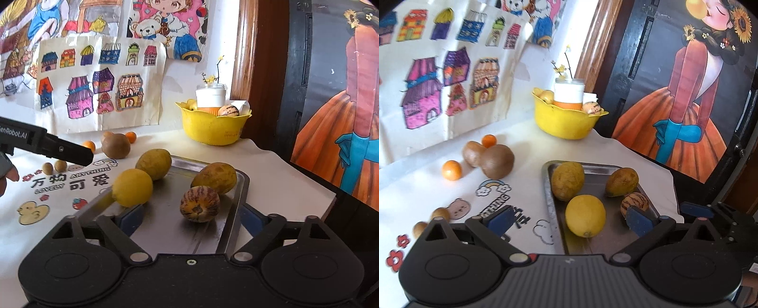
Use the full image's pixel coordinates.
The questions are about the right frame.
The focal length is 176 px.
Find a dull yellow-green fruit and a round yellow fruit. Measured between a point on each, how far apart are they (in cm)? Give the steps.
Dull yellow-green fruit: at (567, 181), depth ≈ 27.0 cm
Round yellow fruit: at (585, 216), depth ≈ 21.6 cm
Gap across the image ≈ 4.6 cm
Depth gap = 27.0 − 21.6 = 5.4 cm
Distance = √(gap across the image² + depth gap²) = √(4.6² + 5.4²) = 7.1 cm
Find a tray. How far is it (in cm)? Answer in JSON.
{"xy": [593, 168], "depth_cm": 38.2}
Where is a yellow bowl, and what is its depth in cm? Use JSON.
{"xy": [566, 120], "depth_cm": 42.1}
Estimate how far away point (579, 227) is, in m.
0.213
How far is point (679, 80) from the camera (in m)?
0.599
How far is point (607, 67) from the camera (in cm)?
67.8
